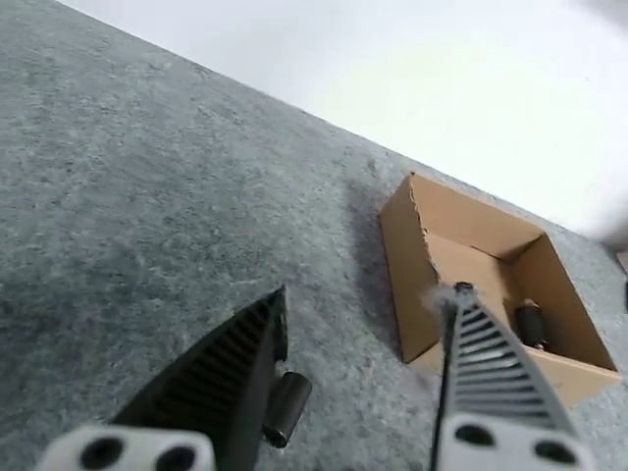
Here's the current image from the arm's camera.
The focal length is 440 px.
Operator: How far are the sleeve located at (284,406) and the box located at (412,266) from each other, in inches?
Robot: 5.6 in.
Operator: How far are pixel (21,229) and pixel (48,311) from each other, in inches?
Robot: 2.0 in.
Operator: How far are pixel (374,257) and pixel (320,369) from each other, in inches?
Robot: 4.6 in.
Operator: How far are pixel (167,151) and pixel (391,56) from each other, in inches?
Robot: 9.0 in.
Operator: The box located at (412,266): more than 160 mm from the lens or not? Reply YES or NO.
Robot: YES.
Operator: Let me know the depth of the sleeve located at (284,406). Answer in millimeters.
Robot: 217 mm.
